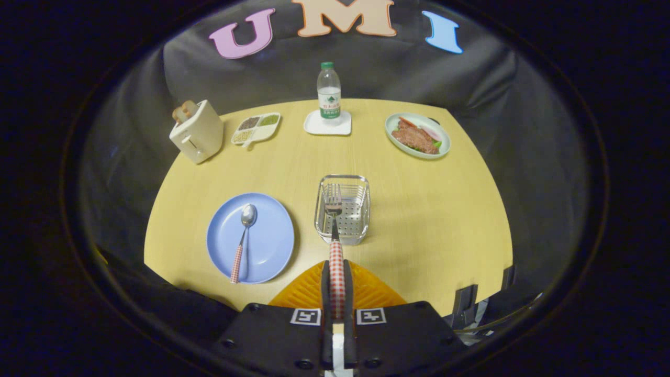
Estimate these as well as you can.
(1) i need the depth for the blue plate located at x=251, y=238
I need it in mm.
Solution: 305
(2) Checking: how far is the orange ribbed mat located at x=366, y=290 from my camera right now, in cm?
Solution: 9.0
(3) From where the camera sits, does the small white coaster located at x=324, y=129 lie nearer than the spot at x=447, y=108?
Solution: Yes
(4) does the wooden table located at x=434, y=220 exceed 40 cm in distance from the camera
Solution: No
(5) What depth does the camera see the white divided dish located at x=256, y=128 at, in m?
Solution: 0.461
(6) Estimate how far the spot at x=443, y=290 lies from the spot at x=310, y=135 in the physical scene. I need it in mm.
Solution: 548
